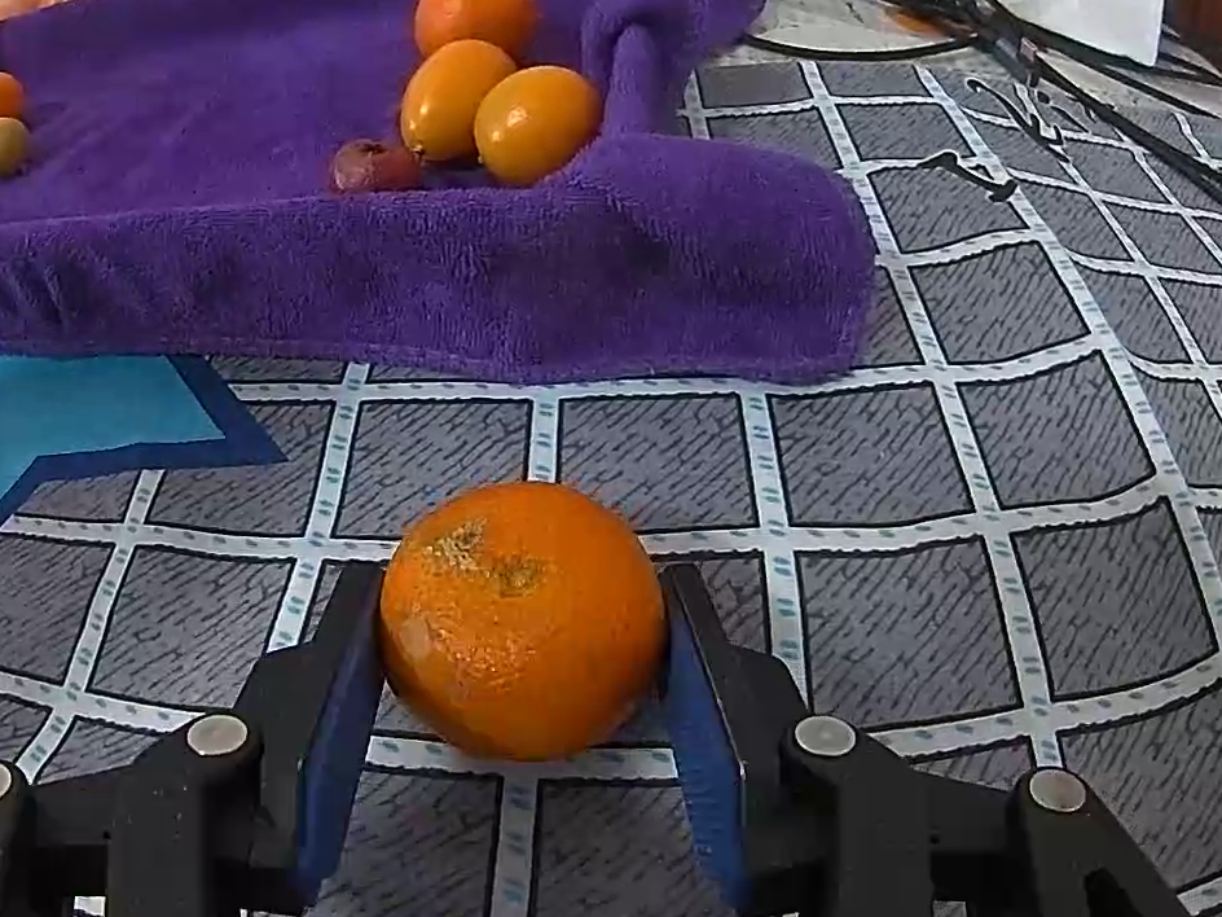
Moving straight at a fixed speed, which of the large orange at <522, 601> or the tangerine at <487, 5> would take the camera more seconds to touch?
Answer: The tangerine.
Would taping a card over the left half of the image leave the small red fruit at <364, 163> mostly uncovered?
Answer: No.
